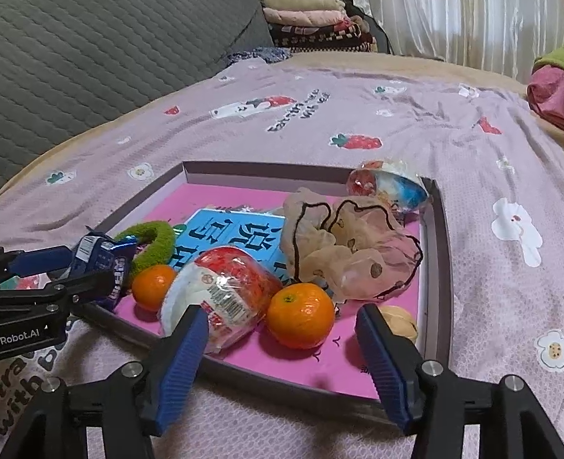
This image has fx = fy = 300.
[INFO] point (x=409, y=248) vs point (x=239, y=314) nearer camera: Point (x=239, y=314).
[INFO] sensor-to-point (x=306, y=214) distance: 0.177 metres.
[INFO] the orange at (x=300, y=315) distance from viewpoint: 0.153 metres.
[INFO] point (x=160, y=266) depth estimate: 0.198 metres.
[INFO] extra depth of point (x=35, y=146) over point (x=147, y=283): 0.365 metres.
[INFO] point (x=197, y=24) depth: 1.041 metres.
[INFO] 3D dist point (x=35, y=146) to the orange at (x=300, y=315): 0.807 metres.
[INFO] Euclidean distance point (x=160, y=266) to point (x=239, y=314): 0.079 metres.
